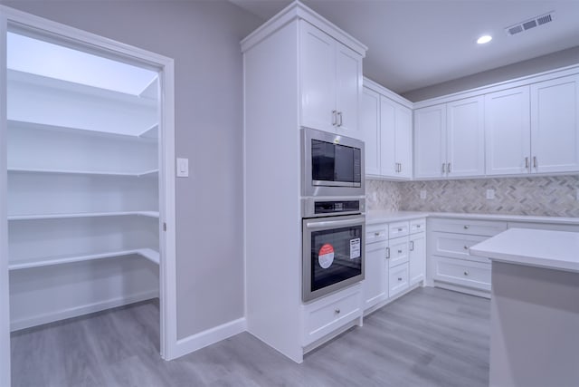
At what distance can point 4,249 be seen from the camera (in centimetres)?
135

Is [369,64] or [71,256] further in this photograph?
[369,64]

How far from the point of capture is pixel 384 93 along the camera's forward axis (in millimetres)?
3273

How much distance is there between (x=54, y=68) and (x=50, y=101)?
12.4 inches

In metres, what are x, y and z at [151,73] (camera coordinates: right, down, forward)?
(-1.51, -1.30, 2.92)

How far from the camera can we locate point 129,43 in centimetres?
173

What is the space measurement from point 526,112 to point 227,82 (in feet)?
10.7

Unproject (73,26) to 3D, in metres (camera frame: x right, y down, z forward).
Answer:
(-1.24, -0.95, 1.53)

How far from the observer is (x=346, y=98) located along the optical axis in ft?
7.25

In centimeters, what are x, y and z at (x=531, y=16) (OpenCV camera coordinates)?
(219, -160, 242)

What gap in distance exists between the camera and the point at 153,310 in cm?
276

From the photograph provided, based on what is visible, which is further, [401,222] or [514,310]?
[401,222]

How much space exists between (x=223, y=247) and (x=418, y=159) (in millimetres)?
3002

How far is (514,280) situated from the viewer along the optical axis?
3.77 feet

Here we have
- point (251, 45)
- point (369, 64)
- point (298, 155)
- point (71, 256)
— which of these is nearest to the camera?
point (298, 155)

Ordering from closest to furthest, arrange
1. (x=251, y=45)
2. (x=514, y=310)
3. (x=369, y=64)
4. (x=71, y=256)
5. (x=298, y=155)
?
(x=514, y=310), (x=298, y=155), (x=251, y=45), (x=71, y=256), (x=369, y=64)

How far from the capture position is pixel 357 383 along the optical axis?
1.65m

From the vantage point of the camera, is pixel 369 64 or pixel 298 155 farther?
pixel 369 64

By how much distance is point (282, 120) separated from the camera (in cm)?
195

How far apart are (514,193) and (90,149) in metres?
4.88

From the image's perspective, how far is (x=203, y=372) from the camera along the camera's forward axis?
1.76m

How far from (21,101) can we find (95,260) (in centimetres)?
163

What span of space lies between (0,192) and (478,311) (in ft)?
12.3
